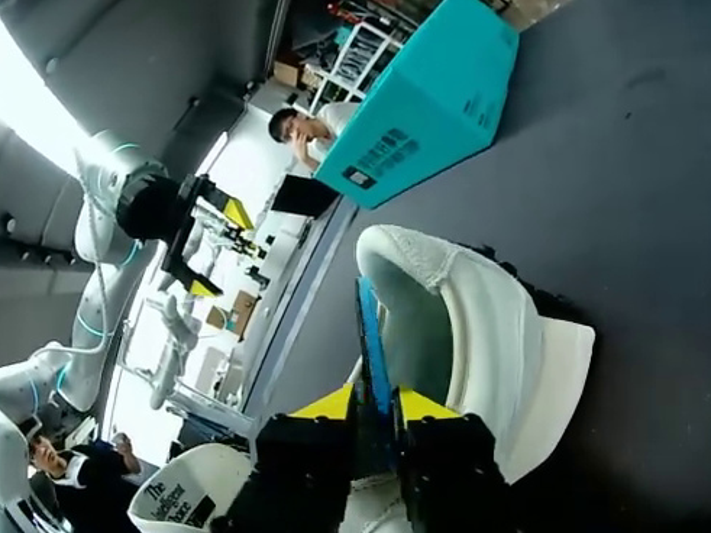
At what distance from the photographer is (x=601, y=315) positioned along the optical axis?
0.12 m

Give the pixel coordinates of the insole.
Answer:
[369, 332]

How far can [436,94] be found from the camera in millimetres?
276

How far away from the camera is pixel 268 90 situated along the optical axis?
449.3cm

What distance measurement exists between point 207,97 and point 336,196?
440.8 cm

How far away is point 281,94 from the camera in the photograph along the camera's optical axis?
14.926 feet

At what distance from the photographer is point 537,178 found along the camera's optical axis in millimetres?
211

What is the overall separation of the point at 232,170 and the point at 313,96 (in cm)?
177.2

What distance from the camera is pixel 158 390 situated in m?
1.39

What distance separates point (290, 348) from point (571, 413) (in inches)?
26.48

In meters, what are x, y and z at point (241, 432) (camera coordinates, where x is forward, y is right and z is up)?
(1.733, -0.793, -1.106)

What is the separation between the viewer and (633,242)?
0.11 metres

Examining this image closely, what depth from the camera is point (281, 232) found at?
2049 mm

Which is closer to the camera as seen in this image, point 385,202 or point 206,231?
point 385,202

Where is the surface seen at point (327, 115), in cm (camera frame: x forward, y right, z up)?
(148.9, -15.8, 81.2)

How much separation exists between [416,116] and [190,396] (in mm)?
1983

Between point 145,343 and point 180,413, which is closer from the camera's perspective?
point 180,413

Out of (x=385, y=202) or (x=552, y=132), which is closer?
(x=552, y=132)
